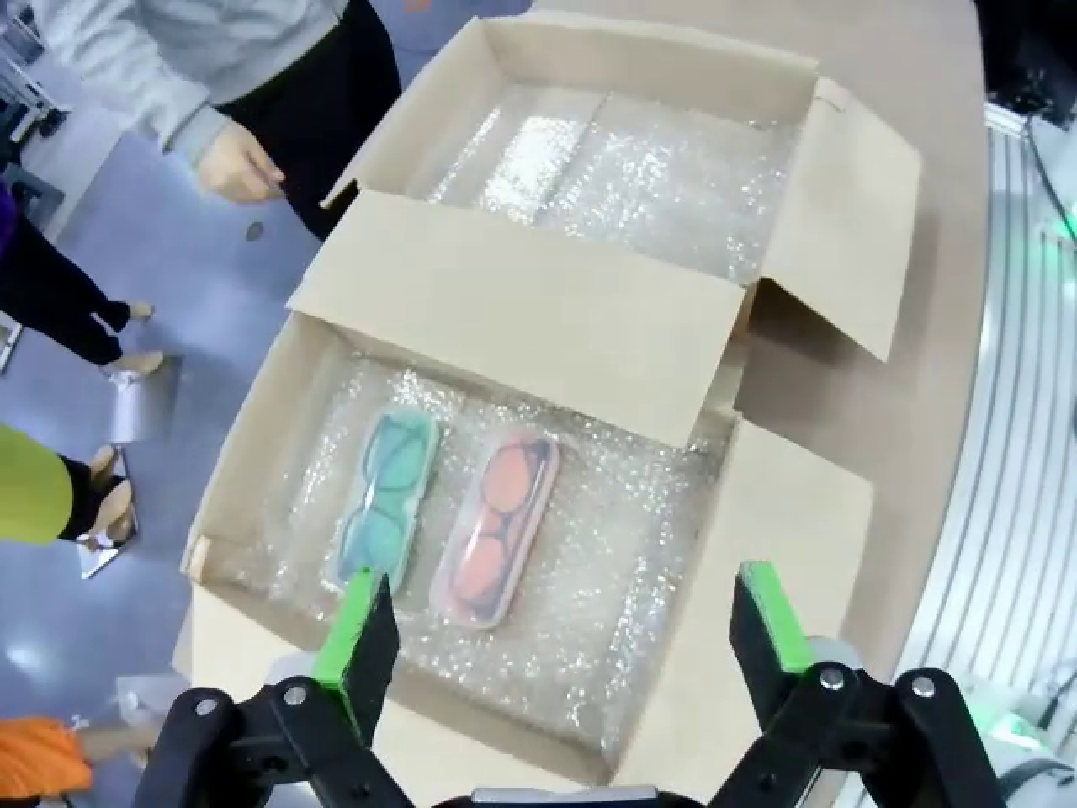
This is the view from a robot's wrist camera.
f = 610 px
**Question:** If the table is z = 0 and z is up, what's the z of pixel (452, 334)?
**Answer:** 6.4 cm

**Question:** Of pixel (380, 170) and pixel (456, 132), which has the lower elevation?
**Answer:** pixel (456, 132)

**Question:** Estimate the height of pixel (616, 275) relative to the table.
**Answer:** 8.9 cm

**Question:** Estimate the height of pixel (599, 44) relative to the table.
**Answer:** 6.4 cm

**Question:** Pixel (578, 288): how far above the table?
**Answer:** 8.4 cm

